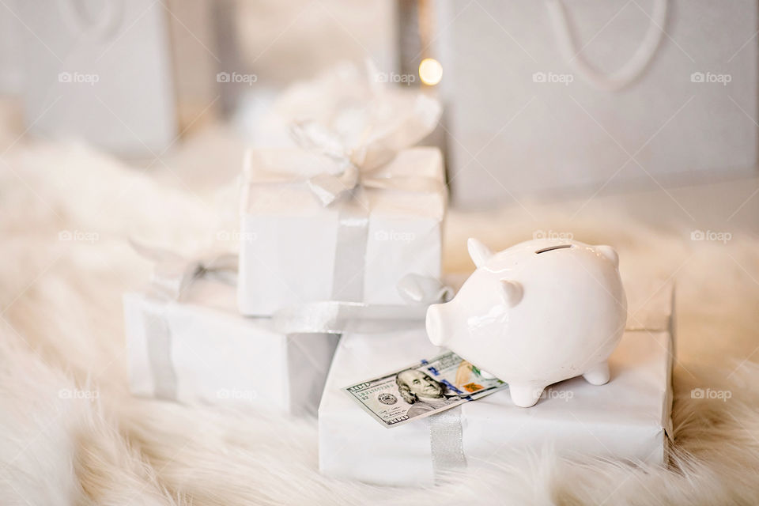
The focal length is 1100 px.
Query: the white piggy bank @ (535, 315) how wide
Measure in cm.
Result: 17.5
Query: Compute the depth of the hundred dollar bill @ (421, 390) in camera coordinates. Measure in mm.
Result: 1013
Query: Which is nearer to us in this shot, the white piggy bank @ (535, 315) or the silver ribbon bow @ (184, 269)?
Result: white piggy bank
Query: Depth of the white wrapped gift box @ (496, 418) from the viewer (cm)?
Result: 96.5
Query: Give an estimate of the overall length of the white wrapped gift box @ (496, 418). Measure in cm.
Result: 31.6
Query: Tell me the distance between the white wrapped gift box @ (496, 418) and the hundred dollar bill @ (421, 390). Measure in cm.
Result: 8.3
